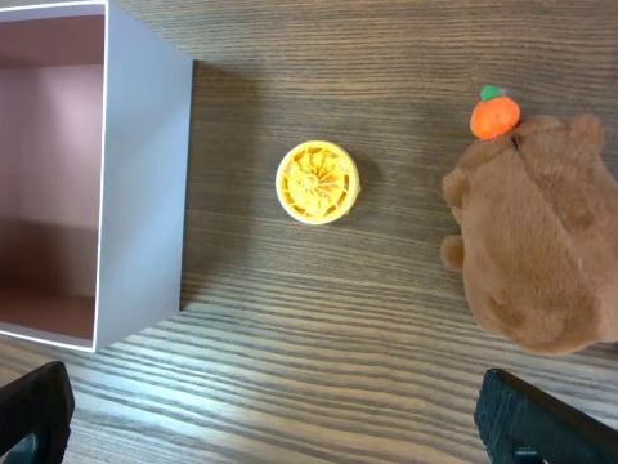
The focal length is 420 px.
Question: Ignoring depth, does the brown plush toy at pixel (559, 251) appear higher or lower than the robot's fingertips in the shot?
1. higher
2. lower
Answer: 1

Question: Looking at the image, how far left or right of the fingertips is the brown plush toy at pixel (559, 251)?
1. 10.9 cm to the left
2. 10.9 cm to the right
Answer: 2

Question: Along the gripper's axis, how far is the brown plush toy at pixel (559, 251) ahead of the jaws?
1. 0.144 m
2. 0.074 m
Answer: 2

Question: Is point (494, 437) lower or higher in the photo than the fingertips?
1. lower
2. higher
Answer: 1

